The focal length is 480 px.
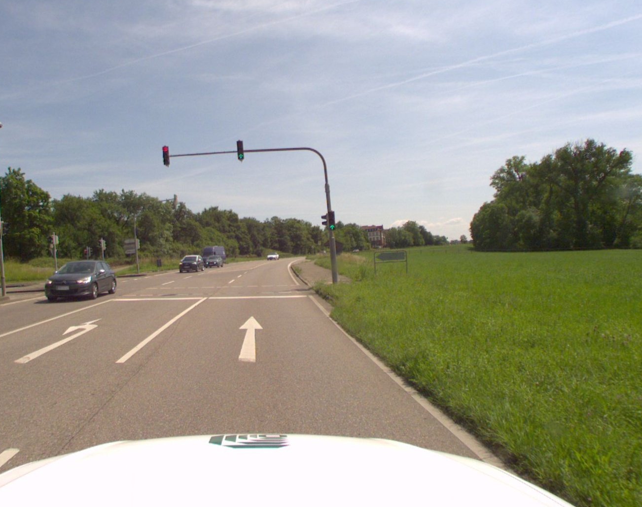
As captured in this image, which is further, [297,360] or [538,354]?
[297,360]

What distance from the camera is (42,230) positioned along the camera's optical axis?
204 feet

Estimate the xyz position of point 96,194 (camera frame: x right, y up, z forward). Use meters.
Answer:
(-36.66, 9.48, 72.49)

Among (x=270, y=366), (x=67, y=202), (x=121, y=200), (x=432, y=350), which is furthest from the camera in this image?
(x=121, y=200)

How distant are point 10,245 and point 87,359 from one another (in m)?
58.9

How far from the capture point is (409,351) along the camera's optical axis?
6233 mm

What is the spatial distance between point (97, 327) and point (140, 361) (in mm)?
3589

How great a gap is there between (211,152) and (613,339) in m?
17.4

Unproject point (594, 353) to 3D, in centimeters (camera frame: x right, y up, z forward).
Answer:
(288, -106, 577)

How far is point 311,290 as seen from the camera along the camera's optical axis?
62.8ft

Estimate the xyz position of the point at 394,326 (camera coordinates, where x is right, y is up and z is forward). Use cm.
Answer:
(112, -119, 821)

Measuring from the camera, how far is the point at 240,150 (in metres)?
20.7

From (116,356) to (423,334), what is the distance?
4.61 metres

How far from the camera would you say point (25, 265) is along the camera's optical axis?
52.2 m

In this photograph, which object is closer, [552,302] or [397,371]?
[397,371]

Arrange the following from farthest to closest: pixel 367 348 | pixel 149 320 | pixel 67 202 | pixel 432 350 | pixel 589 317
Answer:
pixel 67 202 > pixel 149 320 > pixel 589 317 > pixel 367 348 > pixel 432 350

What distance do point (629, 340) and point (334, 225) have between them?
14.9 metres

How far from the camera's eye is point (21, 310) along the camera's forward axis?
13.3m

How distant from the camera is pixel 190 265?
42333 millimetres

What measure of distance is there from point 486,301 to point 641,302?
423 cm

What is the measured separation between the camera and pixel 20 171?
55393 mm

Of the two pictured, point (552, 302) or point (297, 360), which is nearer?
point (297, 360)

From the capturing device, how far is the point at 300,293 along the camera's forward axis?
17.7 m
